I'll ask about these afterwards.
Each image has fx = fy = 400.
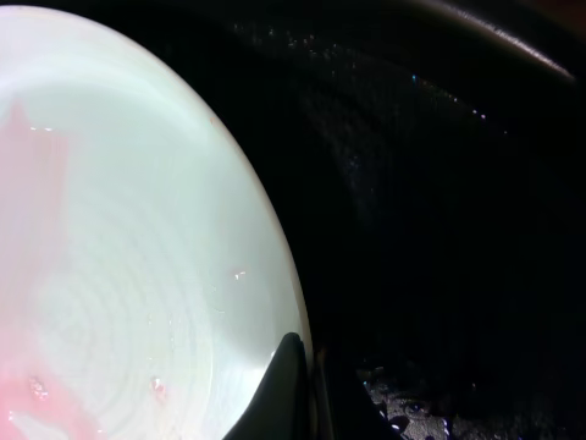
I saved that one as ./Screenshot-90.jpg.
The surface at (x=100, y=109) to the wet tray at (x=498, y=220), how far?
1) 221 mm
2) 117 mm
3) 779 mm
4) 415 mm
2)
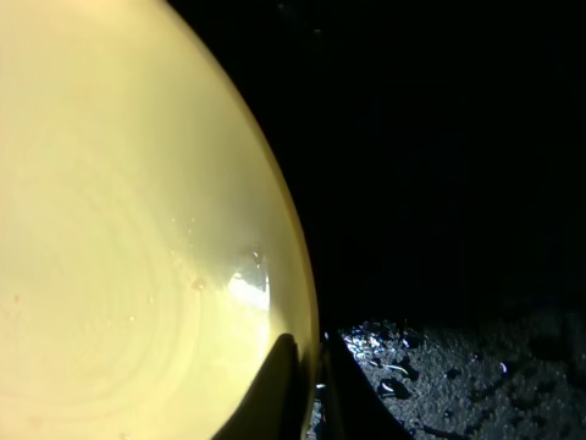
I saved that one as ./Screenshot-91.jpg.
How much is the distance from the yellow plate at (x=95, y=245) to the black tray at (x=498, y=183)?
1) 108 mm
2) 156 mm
1)
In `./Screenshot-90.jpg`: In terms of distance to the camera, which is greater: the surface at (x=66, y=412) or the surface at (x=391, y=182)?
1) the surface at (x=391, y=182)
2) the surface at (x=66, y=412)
2)
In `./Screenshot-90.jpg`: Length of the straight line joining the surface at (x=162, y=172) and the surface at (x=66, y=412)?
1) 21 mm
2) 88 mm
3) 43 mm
2)
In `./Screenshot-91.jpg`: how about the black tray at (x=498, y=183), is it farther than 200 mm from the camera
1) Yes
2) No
2)
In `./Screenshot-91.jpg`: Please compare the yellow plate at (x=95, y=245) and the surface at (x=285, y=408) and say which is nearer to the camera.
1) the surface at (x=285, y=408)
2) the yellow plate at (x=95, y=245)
1)
